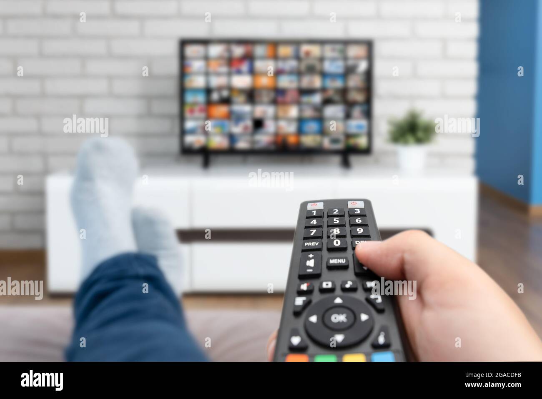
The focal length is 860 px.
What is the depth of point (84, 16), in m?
3.631
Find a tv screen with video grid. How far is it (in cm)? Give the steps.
Pixel: (276, 96)
Endpoints: (180, 95), (370, 96)
Size in the image = sqrt((370 - 180)^2 + (96 - 95)^2) = 190 px
Real size ≈ 77.2 cm
Depth = focal length * real size / size in the image = 860 * 77.2 / 190 = 349.4 cm
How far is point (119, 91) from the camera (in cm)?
368.4
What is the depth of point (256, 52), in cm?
349.0
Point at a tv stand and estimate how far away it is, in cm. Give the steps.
Pixel: (267, 216)
Endpoints: (48, 235), (475, 199)
Size in the image = sqrt((475 - 48)^2 + (235 - 199)^2) = 429 px
Real size ≈ 161.0 cm
Depth = focal length * real size / size in the image = 860 * 161.0 / 429 = 322.8 cm
